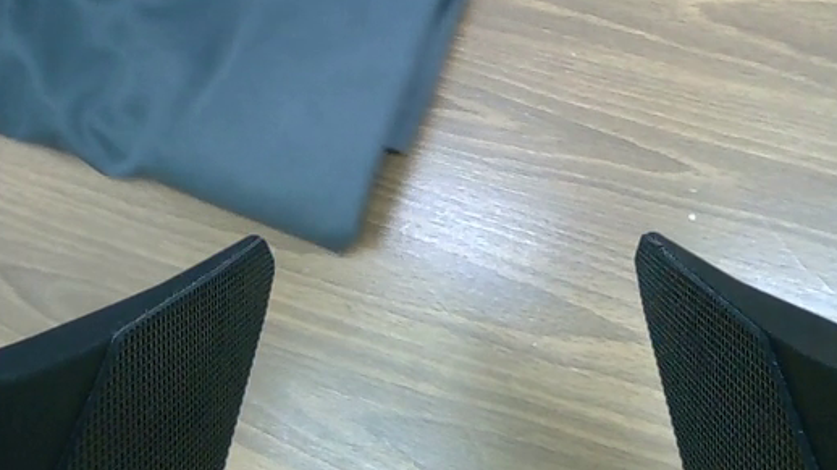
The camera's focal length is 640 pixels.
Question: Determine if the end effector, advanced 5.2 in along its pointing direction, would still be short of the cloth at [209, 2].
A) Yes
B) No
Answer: A) Yes

